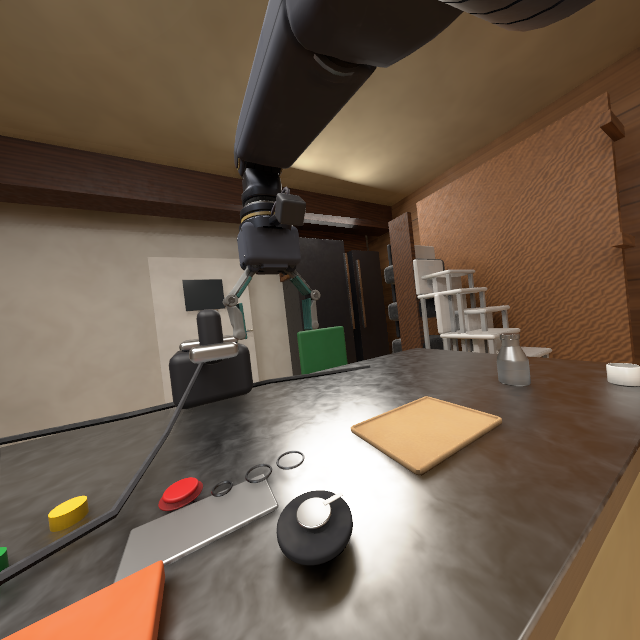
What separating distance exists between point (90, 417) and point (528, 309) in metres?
4.95

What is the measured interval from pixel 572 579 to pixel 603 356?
2.49 m

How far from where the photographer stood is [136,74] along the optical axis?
1.66 meters

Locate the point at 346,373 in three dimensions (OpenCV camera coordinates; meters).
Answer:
(0.142, 0.288, 1.227)

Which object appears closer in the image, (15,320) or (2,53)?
(2,53)

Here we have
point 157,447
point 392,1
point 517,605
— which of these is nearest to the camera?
point 392,1

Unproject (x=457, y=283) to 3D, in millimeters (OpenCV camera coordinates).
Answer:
(1515, -402, 2515)

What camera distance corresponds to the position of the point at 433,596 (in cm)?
24.9

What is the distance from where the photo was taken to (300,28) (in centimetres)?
11.0

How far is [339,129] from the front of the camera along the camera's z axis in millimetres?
2357

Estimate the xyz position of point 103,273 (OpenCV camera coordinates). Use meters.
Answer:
(-2.701, -0.580, 2.848)

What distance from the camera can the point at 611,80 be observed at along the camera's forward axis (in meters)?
2.00

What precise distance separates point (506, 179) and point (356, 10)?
10.037 ft

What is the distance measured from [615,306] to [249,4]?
322.5 cm

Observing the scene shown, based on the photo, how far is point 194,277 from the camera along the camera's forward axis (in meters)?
3.13

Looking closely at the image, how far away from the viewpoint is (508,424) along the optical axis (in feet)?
1.86

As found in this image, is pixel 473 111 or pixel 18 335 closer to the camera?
pixel 473 111

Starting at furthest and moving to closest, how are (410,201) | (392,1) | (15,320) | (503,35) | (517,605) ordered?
1. (410,201)
2. (15,320)
3. (503,35)
4. (517,605)
5. (392,1)

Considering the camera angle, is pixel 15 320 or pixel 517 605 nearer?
pixel 517 605

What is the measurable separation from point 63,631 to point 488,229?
3.24 m

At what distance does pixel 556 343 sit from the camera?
203.8 cm

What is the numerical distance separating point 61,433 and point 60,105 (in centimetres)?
259.4

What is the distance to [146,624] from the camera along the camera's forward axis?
0.23 meters
